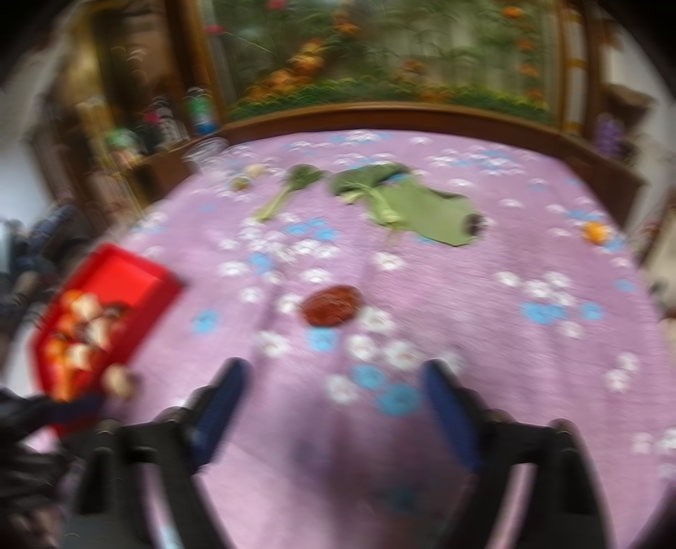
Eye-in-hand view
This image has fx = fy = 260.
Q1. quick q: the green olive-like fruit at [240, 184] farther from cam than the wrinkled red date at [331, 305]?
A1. Yes

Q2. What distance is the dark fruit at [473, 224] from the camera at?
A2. 23.7 cm

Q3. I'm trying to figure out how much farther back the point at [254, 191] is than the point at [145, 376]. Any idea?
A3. 20.1 cm

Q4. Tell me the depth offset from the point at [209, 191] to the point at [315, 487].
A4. -31.2 cm

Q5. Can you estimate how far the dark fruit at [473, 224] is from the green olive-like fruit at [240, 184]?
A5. 35.4 cm

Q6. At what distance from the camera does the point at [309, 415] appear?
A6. 15.3 cm

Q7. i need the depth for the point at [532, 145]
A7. 80.4 cm

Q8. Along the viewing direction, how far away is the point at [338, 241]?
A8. 26.1 cm

